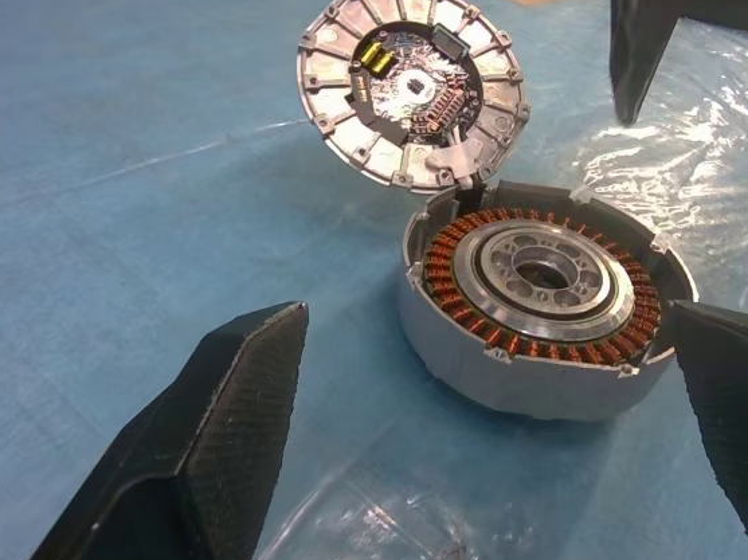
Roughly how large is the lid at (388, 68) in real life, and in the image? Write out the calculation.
Real span ≈ 8.9 cm
Endpoints: (316, 20), (508, 150)
Span in the image = √((508 - 316)² + (150 - 20)²) = 232 px
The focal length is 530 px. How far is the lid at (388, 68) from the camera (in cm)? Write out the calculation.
Distance = focal length × real span / span in the image = 530 × 8.9 / 232 = 20.3 cm
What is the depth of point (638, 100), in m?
0.124
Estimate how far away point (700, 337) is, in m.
0.092
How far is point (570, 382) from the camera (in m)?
0.143
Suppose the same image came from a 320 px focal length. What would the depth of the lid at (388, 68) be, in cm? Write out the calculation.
Distance = focal length × real span / span in the image = 320 × 8.9 / 232 = 12.3 cm
